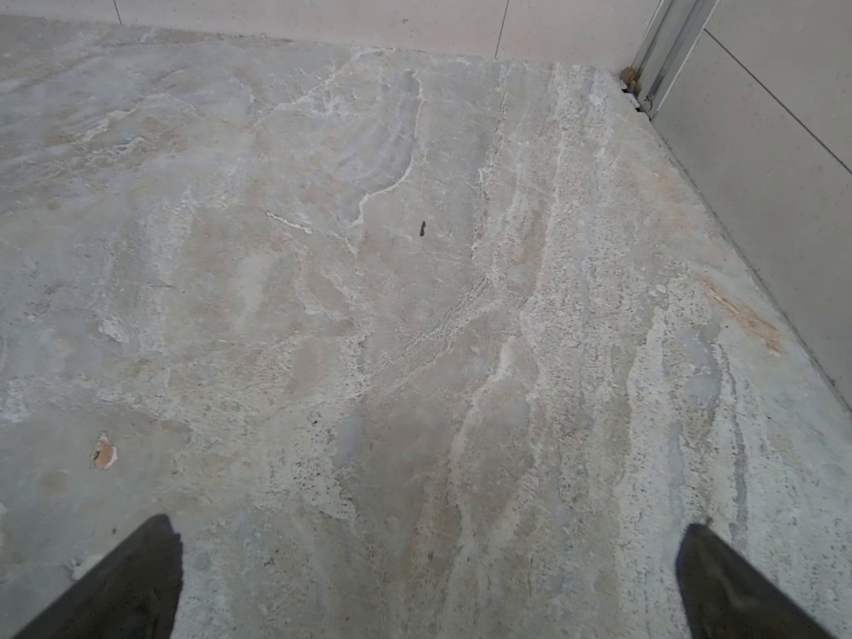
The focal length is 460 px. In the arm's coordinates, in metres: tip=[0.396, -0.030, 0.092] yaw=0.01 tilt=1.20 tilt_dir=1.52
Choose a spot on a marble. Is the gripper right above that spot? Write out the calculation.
Marble: pixel (394, 307)
Spot straight below the gripper: (405, 610)
Gap right in the picture: about -0.011 m
Gap up in the picture: about 0.114 m
Picture right, in the arm's axes = (cos(yaw), sin(yaw)) = (cos(0.01), sin(0.01)) = (1.000, 0.010)
Picture up, in the arm's axes = (-sin(yaw), cos(yaw)) = (-0.010, 1.000)
Move = gap right * picture right + gap up * picture up = -0.011 * (1.000, 0.010) + 0.114 * (-0.010, 1.000) = (-0.012, 0.114) m
Target = tip + move = (0.396, -0.030) + (-0.012, 0.114) = (0.384, 0.084) m
Length of the move = sqrt((-0.012)^2 + 0.114^2) = 0.115 m
Lined up (within 0.02 m)? 0.115 >= 0.02, so no
